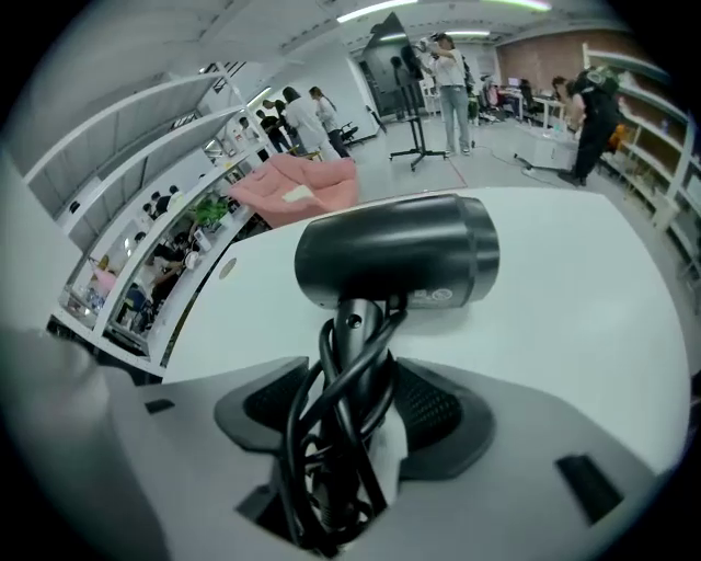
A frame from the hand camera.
- What's the z-distance of the point at column 426, row 172 from the camera?
- 1.692 meters
- Not the pixel distance, the real one: how far is the point at column 302, row 160 from the point at column 223, row 231?
- 0.821 meters
- Estimate the true distance between the point at column 426, row 172 and the point at column 278, row 169.
- 1.643 meters
- Straight-line distance, the point at column 251, row 193 to the point at column 214, row 240?
- 0.458 meters
- I'd like the distance from the camera to the point at column 302, row 160.
- 1.123 meters
